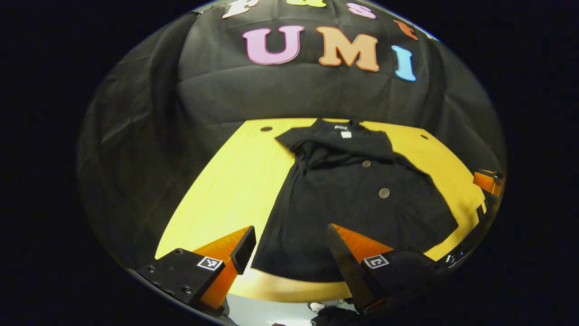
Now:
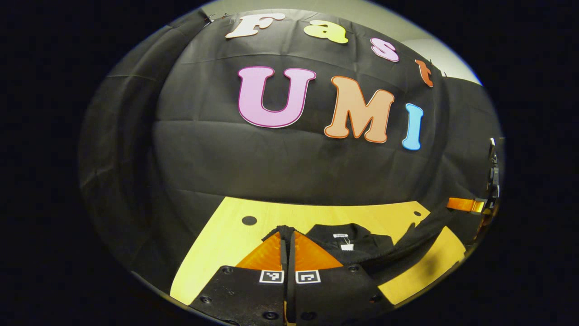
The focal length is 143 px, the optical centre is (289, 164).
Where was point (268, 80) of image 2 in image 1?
[267, 36]
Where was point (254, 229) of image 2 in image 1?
[270, 133]
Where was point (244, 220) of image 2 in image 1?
[262, 129]
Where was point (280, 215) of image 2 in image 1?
[292, 123]
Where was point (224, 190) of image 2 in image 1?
[244, 115]
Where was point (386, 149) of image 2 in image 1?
[381, 76]
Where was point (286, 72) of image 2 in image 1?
[280, 29]
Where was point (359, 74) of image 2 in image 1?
[341, 25]
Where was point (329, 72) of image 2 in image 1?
[314, 25]
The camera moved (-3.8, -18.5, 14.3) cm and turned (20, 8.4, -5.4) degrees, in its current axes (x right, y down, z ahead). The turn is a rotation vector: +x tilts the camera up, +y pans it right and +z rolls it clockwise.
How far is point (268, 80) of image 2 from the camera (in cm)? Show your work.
In image 1: (267, 36)
Lens distortion: too large to triangulate
Estimated depth ≈ 46.3 cm
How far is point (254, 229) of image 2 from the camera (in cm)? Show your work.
In image 1: (270, 133)
Lens distortion: too large to triangulate
Estimated depth ≈ 38.1 cm
